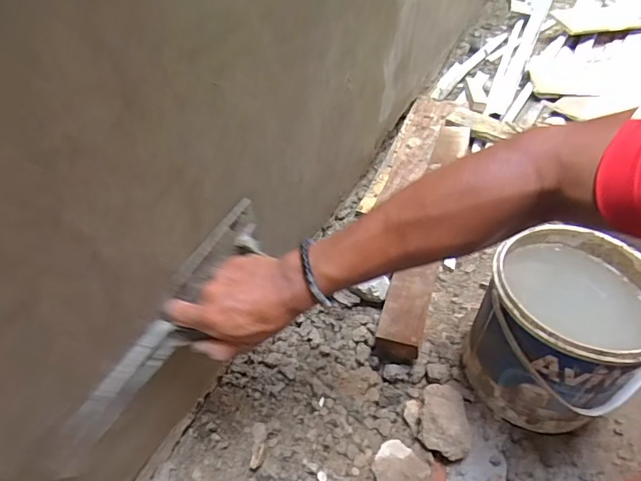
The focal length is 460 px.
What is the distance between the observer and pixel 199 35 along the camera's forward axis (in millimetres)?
342

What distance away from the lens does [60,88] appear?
25.4 centimetres

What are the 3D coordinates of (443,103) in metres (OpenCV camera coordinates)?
(0.259, -0.288, 0.988)

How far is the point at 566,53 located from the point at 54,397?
3.993ft

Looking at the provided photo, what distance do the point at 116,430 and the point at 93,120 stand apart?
30.0 cm

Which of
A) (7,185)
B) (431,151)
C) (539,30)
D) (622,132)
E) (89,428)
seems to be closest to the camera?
(7,185)

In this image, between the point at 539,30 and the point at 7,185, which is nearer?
the point at 7,185

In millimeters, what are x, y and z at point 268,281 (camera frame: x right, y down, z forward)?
(-48, 38, 427)

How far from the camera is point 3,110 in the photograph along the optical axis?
9.07 inches

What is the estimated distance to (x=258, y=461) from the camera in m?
0.55

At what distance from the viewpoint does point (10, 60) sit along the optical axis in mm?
224

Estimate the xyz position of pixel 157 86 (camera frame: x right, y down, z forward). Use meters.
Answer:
(-0.116, -0.109, 0.324)

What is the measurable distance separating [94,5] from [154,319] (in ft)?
0.87

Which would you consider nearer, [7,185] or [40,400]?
[7,185]

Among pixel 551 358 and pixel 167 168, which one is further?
pixel 551 358

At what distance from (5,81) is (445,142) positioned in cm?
75.8

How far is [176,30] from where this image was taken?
0.32 m

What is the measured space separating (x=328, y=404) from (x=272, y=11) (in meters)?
0.46

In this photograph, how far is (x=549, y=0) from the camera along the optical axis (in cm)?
133.3

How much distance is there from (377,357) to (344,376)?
0.184 feet

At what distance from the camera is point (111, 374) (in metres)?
0.40

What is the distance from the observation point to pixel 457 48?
1172mm

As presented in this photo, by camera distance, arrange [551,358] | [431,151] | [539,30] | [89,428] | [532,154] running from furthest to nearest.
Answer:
[539,30], [431,151], [551,358], [89,428], [532,154]
